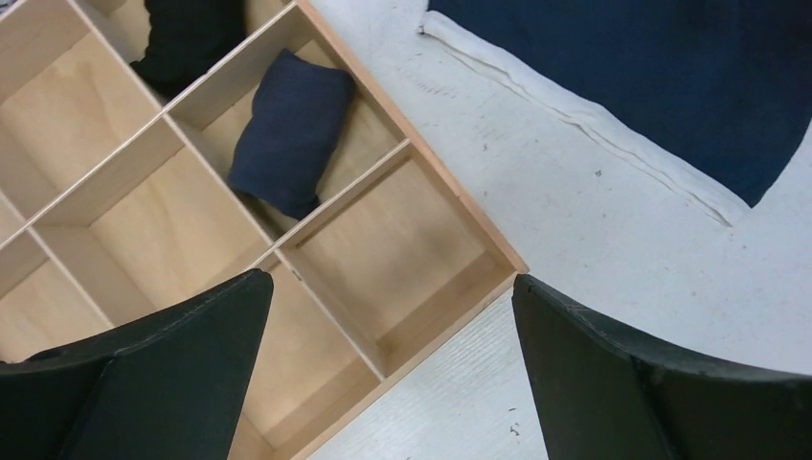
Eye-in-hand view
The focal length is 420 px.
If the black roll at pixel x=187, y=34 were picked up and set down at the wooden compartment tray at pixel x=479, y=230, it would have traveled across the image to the right.
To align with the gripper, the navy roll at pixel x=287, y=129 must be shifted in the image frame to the right.
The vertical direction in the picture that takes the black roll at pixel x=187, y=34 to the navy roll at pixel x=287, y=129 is down.
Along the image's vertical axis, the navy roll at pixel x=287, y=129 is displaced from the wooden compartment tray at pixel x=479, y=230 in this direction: up.
